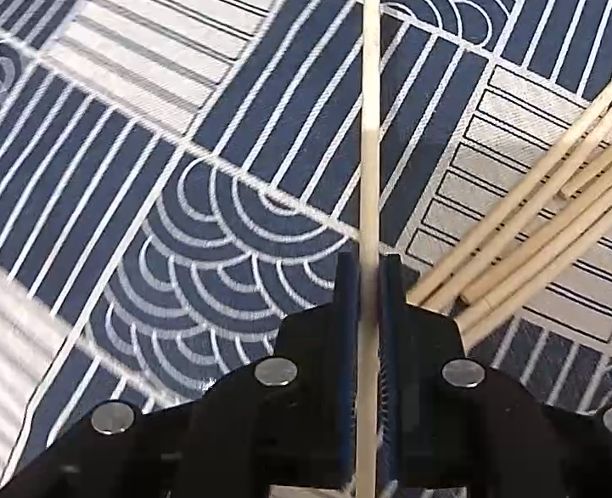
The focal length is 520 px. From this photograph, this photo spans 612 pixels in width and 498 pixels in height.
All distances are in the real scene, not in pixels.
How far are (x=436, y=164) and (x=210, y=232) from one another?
7.3 centimetres

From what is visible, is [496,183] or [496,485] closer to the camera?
[496,485]

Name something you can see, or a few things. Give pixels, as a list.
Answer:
- wooden chopstick (370, 116)

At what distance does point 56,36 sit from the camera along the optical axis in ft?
0.570

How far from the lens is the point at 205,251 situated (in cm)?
15.9

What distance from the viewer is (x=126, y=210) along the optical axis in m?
0.162

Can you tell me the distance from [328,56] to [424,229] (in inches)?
2.55

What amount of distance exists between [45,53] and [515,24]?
0.177 m

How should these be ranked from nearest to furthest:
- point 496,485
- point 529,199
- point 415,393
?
point 496,485 → point 415,393 → point 529,199

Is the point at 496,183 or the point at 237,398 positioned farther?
the point at 496,183

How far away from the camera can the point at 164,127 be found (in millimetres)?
165

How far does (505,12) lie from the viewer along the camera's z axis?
16.1 centimetres

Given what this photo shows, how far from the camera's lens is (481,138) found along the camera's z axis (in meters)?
0.156

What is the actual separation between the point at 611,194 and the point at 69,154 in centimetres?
18.3

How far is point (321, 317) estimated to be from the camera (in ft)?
0.339

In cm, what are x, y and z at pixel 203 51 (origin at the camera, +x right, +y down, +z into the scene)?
(-3.6, -6.6, 16.8)

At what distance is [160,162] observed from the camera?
0.536 ft

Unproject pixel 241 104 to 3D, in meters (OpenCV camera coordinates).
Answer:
(-0.021, -0.046, 0.164)
